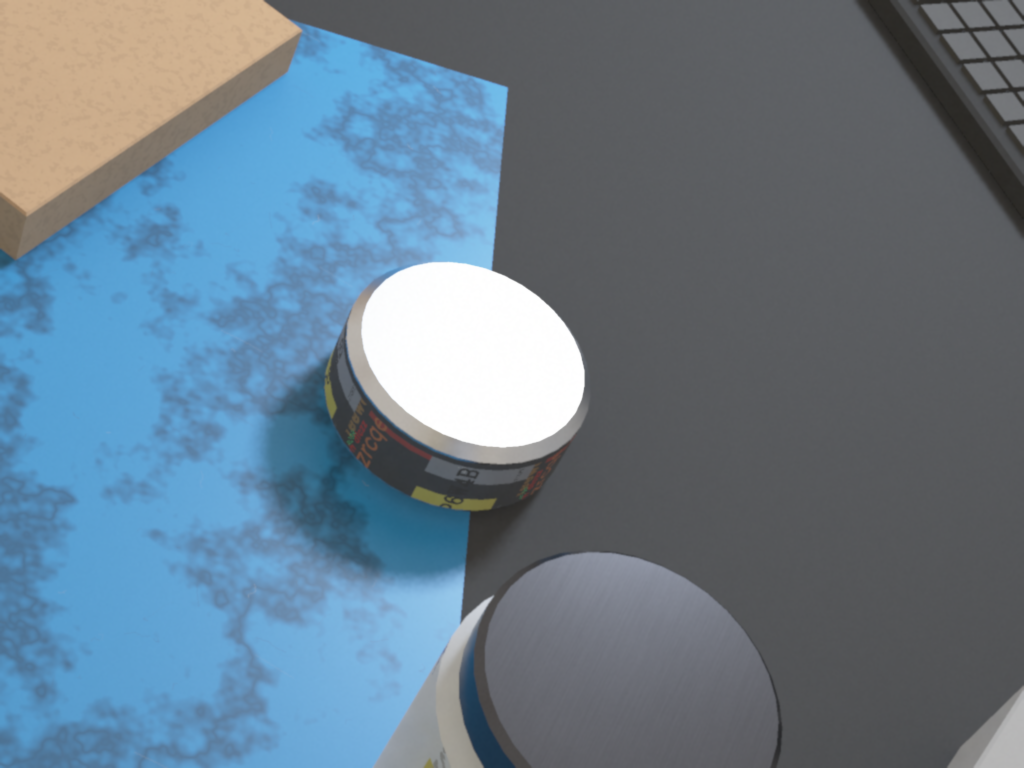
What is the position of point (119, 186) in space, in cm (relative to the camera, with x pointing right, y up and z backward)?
(-13.6, 6.8, -71.0)

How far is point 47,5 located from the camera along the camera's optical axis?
2.372ft

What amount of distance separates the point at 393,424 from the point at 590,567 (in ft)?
0.529

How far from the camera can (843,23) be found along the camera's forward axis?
92.8 centimetres

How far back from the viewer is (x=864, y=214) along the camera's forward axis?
0.846 metres

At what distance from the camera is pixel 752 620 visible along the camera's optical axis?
68.9 centimetres

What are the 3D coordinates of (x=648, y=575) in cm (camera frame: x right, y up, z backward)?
(3.4, -4.7, -50.5)

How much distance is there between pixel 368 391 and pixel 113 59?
0.537ft

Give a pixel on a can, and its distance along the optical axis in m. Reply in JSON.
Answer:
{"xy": [456, 386], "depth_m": 0.660}

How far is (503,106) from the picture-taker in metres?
0.810

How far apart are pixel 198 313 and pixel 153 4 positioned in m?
0.128

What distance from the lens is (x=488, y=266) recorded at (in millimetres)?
751

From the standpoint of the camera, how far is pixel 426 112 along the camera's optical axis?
2.598ft

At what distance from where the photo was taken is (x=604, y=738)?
1.542 feet

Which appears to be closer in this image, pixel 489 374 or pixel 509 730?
pixel 509 730

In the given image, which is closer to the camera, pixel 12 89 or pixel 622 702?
pixel 622 702

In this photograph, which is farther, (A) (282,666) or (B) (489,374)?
(B) (489,374)

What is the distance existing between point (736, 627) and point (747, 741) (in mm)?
32
